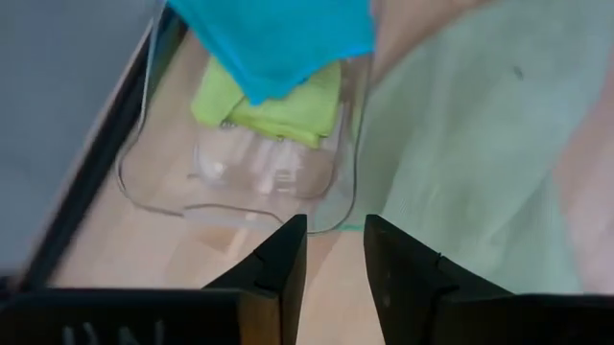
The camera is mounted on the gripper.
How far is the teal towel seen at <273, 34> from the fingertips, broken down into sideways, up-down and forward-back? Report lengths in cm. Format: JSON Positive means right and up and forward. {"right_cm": -3.9, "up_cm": 7.7, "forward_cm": 17.3}
